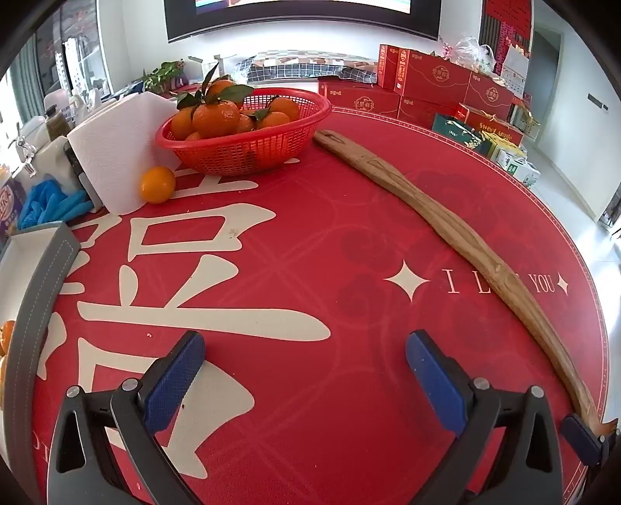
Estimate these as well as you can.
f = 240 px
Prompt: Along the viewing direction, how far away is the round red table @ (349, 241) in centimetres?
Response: 14.9 centimeters

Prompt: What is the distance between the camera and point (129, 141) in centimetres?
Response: 13.6 centimeters

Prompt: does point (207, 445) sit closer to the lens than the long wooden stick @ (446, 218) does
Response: yes

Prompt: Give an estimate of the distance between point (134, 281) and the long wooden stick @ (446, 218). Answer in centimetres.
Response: 22.7 centimeters

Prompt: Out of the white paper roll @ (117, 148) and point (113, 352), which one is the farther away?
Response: the white paper roll @ (117, 148)

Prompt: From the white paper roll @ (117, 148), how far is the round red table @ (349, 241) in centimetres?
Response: 19.8 centimeters

